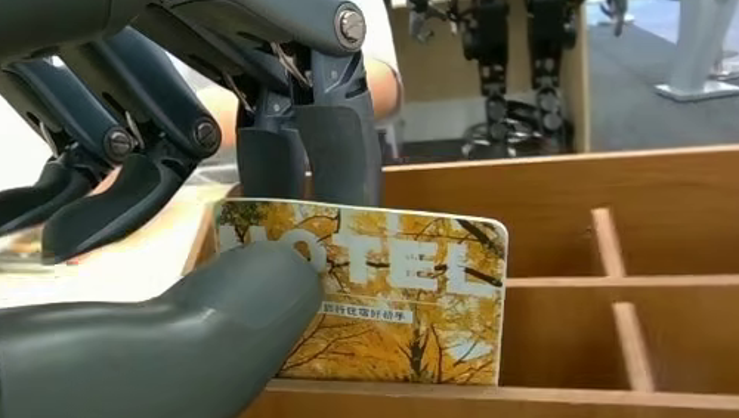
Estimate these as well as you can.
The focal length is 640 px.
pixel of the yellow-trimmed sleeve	not visible
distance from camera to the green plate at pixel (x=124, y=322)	no green plate in view
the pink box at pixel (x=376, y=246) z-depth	not in the image
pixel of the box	(x=713, y=191)
